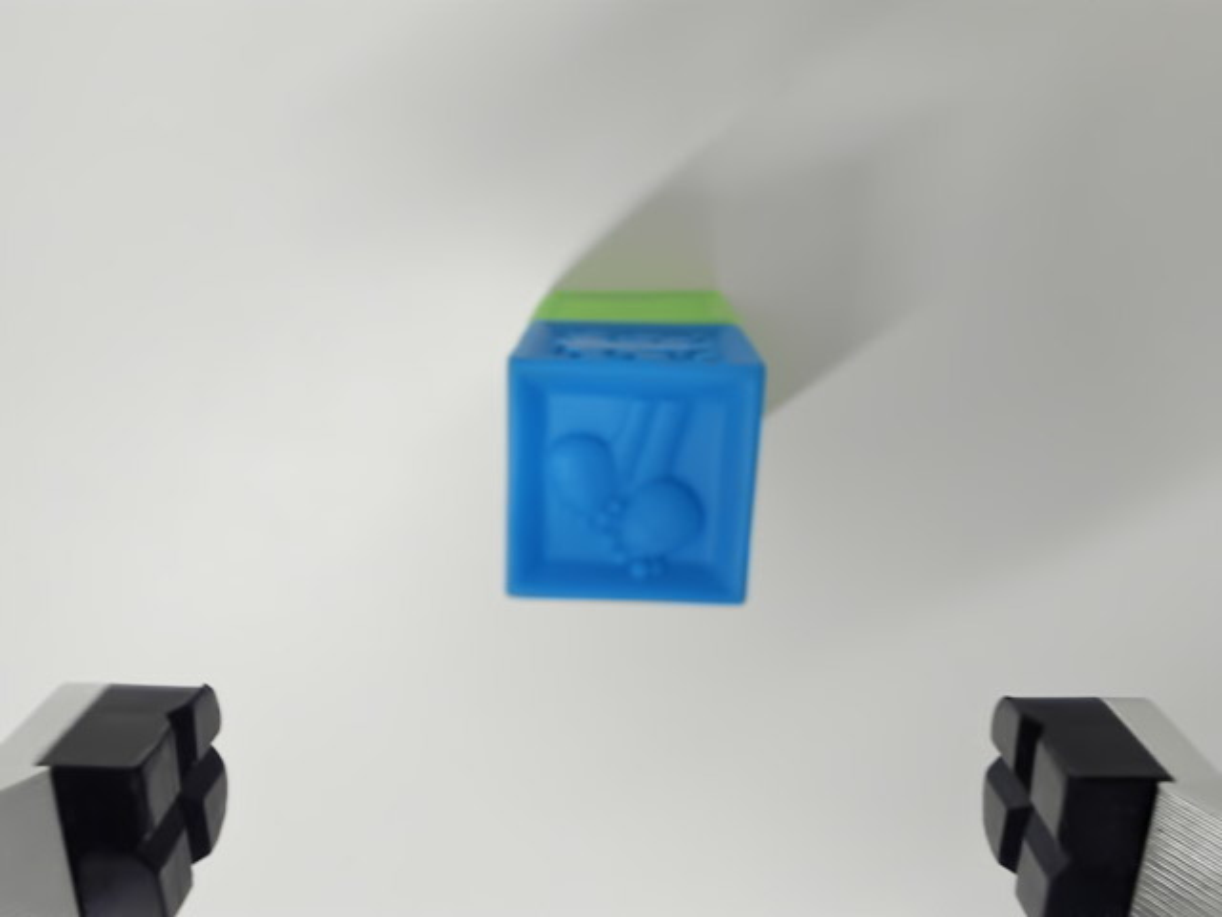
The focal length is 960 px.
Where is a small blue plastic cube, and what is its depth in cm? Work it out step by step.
Pixel: (634, 419)
Endpoints: (511, 459), (755, 463)
Span in the image = √((755 - 511)² + (463 - 459)²) = 244 px
True span ≈ 5.1 cm
Distance = focal length × true span / span in the image = 960 × 5.1 / 244 = 20.1 cm
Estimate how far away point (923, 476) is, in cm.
31.4
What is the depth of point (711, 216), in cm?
29.1
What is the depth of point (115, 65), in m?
0.282
